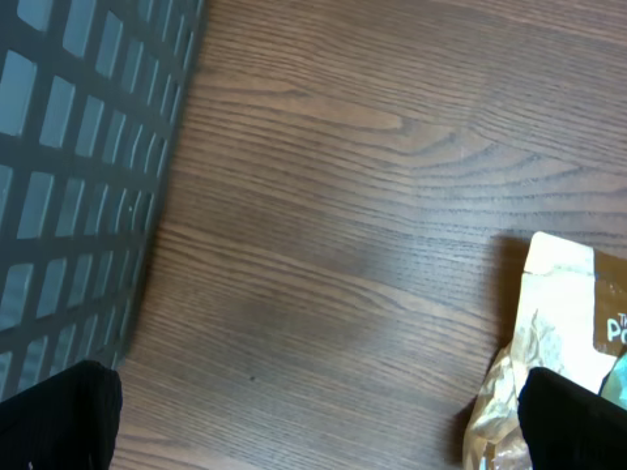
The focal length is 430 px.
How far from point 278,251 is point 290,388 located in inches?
4.11

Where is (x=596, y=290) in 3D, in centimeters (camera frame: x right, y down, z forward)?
(17.5, 3.5, 26.0)

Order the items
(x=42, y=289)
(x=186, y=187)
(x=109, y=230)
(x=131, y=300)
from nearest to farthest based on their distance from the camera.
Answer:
(x=42, y=289) → (x=109, y=230) → (x=131, y=300) → (x=186, y=187)

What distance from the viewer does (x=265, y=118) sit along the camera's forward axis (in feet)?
1.05

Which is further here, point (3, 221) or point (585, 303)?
point (585, 303)

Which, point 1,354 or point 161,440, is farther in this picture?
point 161,440

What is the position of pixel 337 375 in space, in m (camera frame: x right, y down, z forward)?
(0.018, 0.105, 0.317)

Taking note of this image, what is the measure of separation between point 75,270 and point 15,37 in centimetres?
10.8

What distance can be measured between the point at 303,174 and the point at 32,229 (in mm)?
190

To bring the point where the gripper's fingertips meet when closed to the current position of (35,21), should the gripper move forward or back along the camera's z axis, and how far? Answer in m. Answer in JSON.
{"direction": "forward", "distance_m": 0.046}

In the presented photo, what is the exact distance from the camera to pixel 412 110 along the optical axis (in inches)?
12.26

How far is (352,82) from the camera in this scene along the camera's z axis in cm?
31.4

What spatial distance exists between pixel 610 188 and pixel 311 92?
0.23 metres

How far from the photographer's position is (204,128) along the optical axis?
32.3 centimetres

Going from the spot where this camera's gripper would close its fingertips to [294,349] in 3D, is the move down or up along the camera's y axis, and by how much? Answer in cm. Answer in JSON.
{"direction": "down", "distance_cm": 5.2}

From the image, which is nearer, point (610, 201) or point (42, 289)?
point (42, 289)

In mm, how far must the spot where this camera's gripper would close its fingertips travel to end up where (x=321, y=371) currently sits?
234

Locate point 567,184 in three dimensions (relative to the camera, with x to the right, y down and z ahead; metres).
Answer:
(0.183, -0.036, 0.304)

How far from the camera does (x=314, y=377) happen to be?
1.047ft

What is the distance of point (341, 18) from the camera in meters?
0.32

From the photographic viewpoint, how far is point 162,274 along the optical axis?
12.86 inches

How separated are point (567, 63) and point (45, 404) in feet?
1.18

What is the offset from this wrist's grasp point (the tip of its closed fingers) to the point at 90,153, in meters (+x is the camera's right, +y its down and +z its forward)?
(-0.102, -0.072, 0.099)

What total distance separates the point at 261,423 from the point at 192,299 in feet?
0.36

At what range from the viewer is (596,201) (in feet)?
0.99

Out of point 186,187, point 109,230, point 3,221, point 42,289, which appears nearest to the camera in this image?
point 3,221

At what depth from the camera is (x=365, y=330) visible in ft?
1.03
